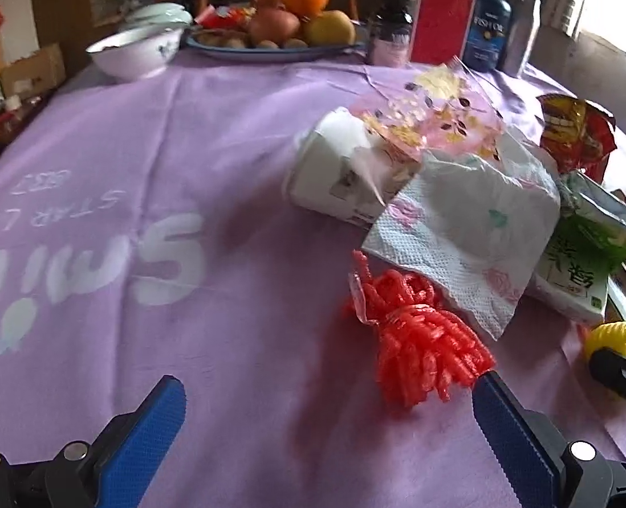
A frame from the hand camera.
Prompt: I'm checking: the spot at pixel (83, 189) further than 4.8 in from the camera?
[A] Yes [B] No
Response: A

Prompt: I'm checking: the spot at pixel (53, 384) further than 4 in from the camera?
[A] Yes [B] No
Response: A

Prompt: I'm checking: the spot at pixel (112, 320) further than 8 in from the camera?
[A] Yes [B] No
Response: B

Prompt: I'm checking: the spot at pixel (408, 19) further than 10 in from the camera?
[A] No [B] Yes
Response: B

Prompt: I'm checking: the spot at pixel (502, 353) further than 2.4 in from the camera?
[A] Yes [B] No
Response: A

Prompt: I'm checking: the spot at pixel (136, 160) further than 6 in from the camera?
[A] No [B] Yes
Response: B

